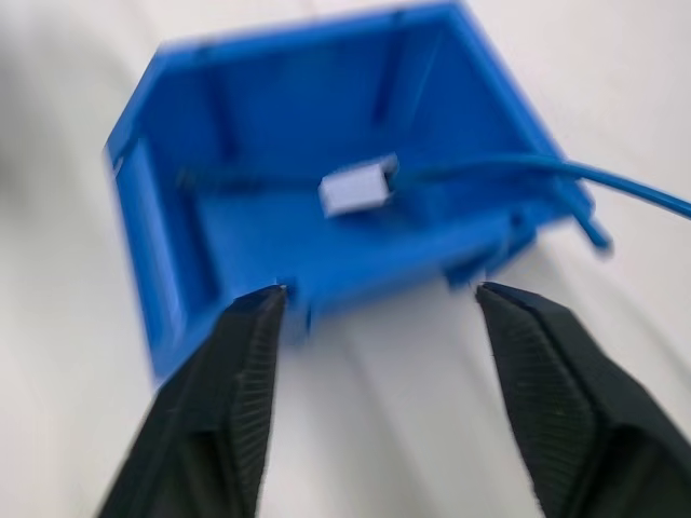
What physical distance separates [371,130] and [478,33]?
6.7cm

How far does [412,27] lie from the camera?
0.614 feet

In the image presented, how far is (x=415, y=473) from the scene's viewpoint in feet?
0.588

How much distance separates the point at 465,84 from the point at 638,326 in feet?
0.486

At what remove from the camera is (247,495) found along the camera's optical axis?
0.067 m

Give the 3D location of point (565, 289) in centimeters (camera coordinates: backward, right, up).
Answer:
(-21.2, 10.9, -1.3)

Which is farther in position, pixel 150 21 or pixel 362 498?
pixel 150 21

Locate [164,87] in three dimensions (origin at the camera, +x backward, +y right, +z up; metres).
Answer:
(-0.165, -0.071, 0.069)

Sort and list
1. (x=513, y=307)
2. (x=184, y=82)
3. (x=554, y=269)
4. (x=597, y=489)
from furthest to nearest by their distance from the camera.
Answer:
(x=554, y=269)
(x=184, y=82)
(x=513, y=307)
(x=597, y=489)

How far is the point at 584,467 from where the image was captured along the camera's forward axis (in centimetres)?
6.2

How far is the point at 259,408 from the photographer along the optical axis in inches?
2.87

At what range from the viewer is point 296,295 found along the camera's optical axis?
123 millimetres

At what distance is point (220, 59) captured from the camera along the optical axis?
6.55 inches

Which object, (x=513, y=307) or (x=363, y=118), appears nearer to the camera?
(x=513, y=307)

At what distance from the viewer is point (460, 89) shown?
0.201 meters

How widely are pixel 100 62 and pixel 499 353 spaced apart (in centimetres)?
28.6

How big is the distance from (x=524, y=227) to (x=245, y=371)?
4.73 inches

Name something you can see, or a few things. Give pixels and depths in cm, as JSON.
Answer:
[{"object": "coupler", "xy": [358, 186], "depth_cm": 21.1}]
